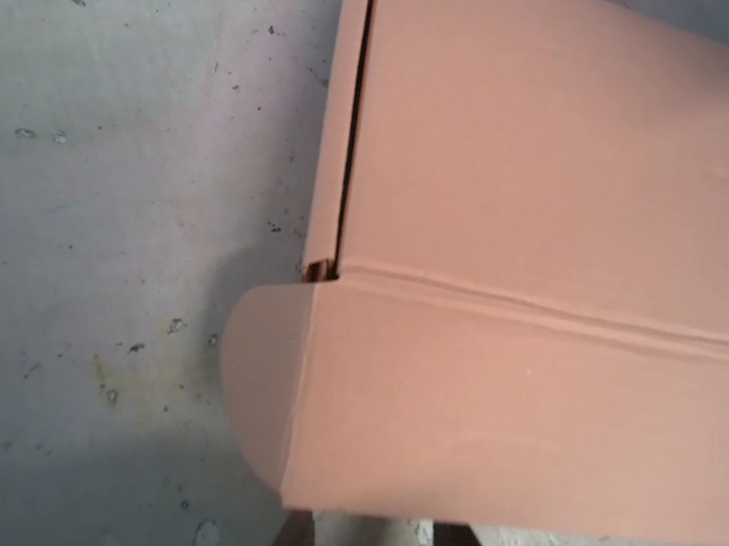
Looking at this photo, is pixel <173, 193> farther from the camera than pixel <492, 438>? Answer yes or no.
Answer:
yes
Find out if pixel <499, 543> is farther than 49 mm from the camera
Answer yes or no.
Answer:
yes
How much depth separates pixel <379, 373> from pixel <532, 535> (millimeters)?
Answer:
approximately 35 mm
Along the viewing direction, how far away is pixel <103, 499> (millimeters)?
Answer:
approximately 95 mm
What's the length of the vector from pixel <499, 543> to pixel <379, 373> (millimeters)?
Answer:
approximately 75 mm
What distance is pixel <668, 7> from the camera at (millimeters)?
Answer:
approximately 200 mm
